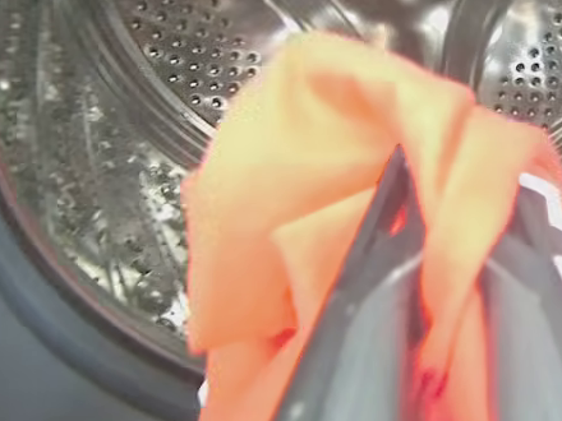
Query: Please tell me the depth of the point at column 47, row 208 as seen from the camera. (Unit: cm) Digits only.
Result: 28.4
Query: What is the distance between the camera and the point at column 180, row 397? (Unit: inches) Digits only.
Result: 12.3
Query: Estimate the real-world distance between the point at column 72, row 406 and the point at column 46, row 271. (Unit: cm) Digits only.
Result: 5.2
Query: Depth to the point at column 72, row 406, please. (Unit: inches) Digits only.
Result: 10.6
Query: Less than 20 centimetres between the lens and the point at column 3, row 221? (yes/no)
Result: no
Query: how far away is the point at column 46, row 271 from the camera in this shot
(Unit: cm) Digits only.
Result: 28.2
